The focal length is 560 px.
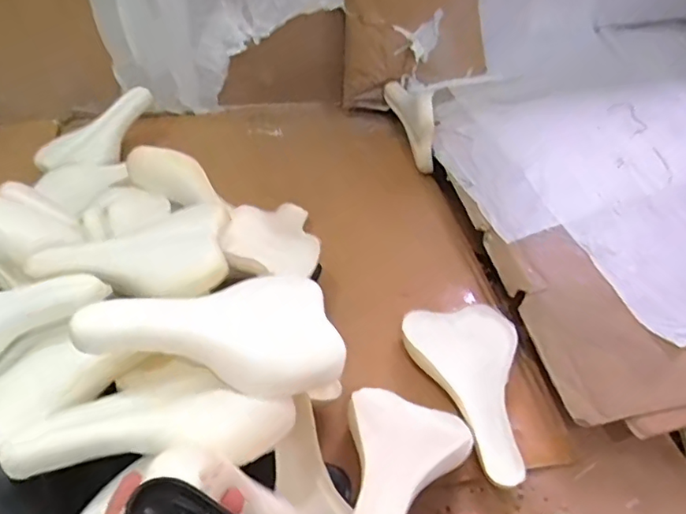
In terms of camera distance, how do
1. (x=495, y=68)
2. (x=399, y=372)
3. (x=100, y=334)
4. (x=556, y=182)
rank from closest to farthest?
(x=100, y=334) → (x=399, y=372) → (x=556, y=182) → (x=495, y=68)

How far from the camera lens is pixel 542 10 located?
1.331 m

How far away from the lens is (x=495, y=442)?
2.054 ft

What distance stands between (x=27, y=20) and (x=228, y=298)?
832 mm

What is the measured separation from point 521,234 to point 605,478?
35.4cm

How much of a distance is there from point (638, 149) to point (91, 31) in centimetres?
101.9

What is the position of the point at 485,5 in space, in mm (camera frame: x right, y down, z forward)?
(378, -667, 1476)

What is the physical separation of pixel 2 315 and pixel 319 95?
0.815 metres

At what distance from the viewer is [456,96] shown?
3.778ft

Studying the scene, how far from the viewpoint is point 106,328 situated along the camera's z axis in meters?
0.481

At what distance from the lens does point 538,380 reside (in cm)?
71.0

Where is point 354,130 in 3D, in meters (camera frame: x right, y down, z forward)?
(0.024, -0.262, 1.151)

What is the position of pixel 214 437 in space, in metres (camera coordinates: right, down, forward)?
(-0.118, 0.165, 0.510)

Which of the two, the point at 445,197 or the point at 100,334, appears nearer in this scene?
the point at 100,334

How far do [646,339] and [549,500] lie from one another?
0.762 ft

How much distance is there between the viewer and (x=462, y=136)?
1.012 metres

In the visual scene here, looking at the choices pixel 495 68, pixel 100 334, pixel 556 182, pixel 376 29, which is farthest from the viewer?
pixel 495 68

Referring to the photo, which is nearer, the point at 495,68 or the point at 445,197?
the point at 445,197

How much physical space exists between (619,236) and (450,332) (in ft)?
0.937

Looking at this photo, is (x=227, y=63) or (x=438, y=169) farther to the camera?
(x=227, y=63)

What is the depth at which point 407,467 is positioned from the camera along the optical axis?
1.805 ft

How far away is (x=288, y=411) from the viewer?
20.65 inches

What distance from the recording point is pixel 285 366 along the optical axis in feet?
1.702
